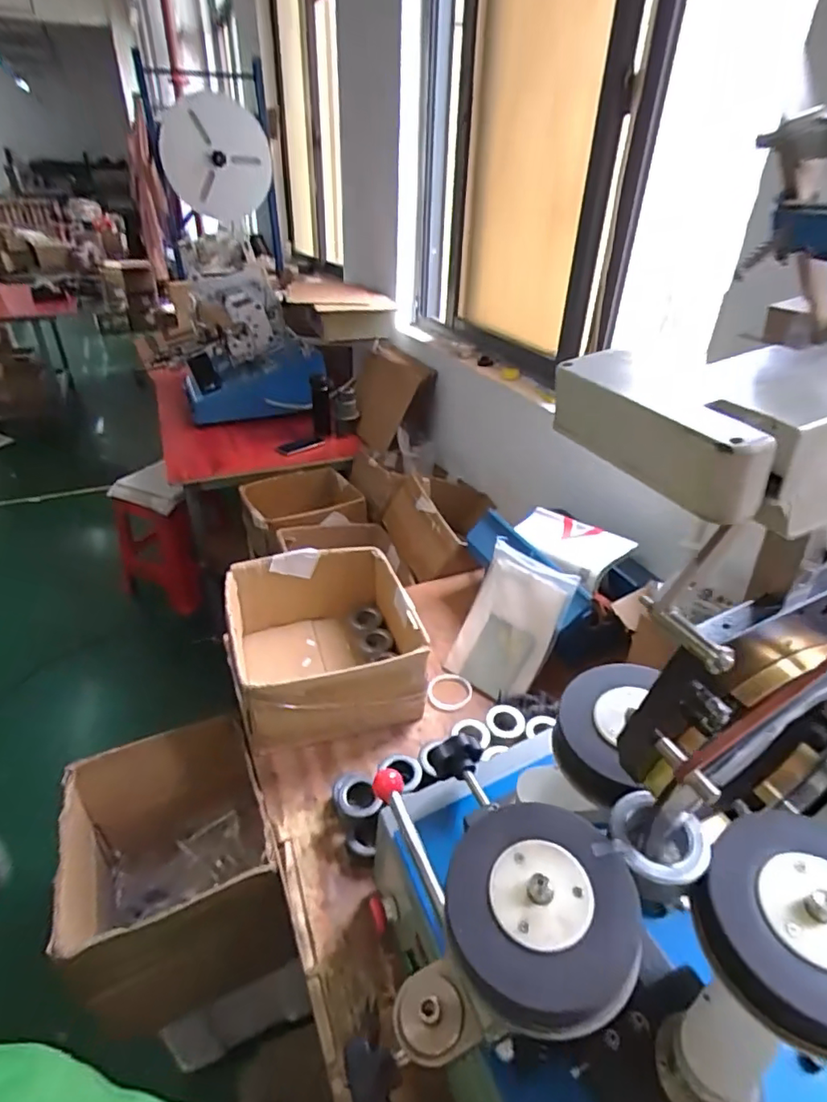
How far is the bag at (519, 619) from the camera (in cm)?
110.4
